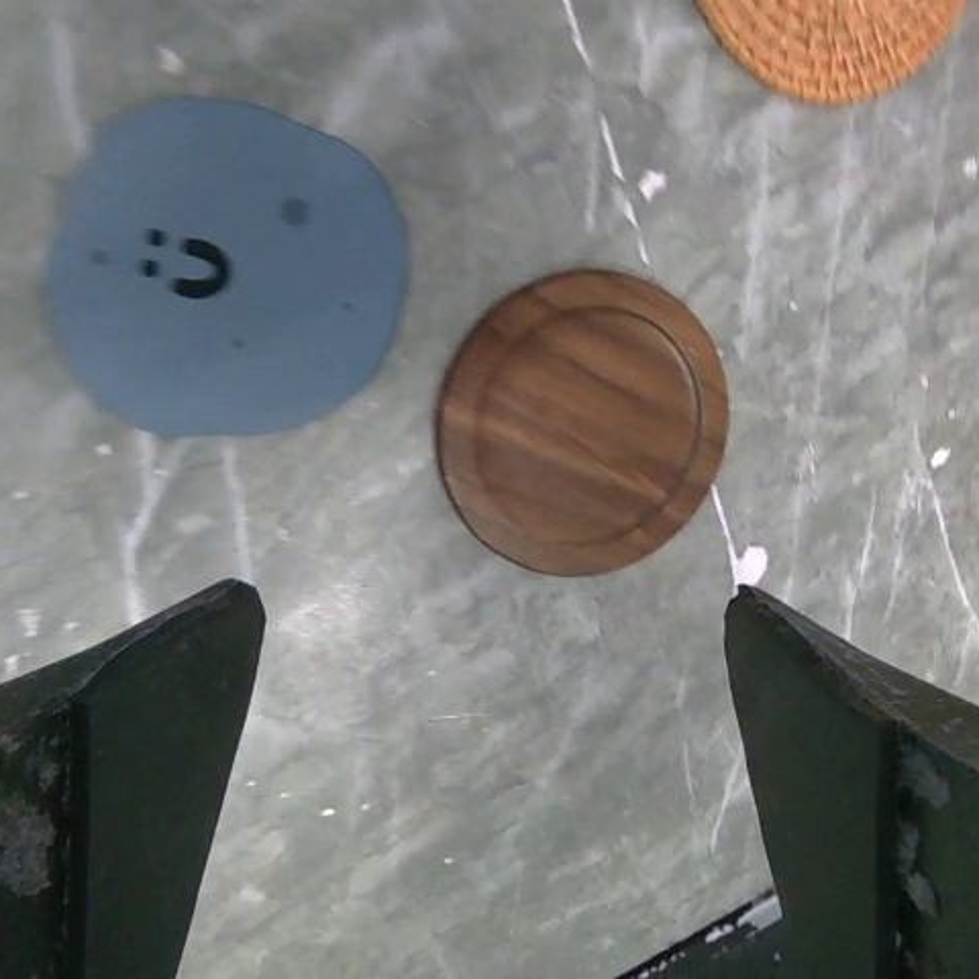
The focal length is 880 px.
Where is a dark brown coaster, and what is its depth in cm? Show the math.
Position in the image: (582, 413)
Edges: (582, 270), (582, 574)
Size in the image = 574 − 270 = 304 px
Real size ≈ 8.9 cm
Distance from the camera = focal length × real size ÷ size in the image = 880 × 8.9 ÷ 304 = 25.8 cm
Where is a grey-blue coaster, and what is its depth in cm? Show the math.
Position in the image: (229, 249)
Edges: (60, 227), (395, 326)
Size in the image = √((395 − 60)² + (326 − 227)²) = 349 px
Real size ≈ 8.3 cm
Distance from the camera = focal length × real size ÷ size in the image = 880 × 8.3 ÷ 349 = 20.9 cm
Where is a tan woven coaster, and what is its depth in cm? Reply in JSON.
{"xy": [829, 49], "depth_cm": 25.1}
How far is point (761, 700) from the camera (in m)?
0.126
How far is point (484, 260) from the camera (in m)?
0.241
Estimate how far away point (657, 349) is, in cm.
25.7
